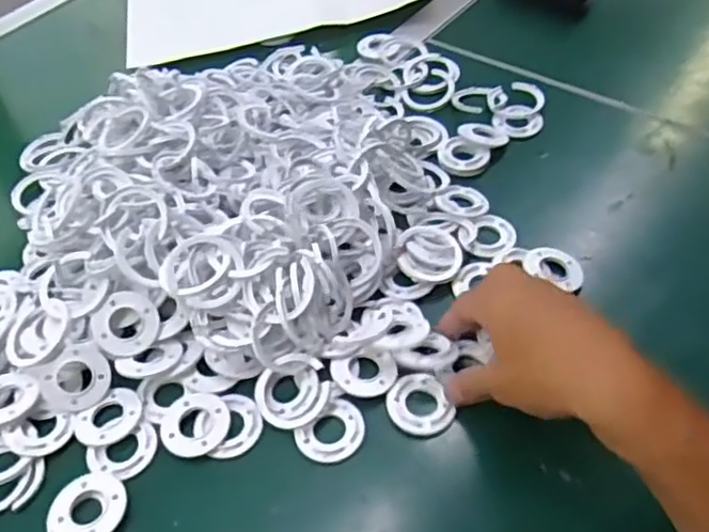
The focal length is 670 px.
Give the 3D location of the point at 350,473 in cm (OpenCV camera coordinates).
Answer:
(-0.2, 12.9, 41.7)

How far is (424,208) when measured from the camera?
0.548 m

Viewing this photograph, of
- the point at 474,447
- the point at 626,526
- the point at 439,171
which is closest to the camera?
the point at 626,526

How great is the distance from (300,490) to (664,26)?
2.562ft

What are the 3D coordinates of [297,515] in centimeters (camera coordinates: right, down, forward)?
(-3.4, 15.0, 40.5)

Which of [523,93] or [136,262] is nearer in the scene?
[136,262]

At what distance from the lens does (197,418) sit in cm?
44.2

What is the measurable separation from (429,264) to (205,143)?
0.220 m

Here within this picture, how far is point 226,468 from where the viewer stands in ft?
1.397

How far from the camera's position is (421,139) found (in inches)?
24.07

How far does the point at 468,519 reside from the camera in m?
0.399

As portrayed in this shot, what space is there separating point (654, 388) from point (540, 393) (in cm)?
5.7

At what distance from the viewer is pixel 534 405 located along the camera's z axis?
0.361 metres

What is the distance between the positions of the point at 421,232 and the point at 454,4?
36.7 cm

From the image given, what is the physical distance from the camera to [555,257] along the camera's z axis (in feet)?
1.665

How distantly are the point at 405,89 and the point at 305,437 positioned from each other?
0.373 metres

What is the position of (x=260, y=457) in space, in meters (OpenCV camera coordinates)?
(-0.060, 0.122, 0.429)

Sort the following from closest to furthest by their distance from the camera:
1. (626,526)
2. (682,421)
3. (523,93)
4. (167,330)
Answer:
(682,421)
(626,526)
(167,330)
(523,93)

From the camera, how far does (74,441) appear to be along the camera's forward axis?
441mm

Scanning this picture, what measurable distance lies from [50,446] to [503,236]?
358 millimetres

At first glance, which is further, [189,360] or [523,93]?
[523,93]

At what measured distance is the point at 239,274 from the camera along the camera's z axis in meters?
0.454

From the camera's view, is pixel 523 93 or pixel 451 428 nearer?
pixel 451 428
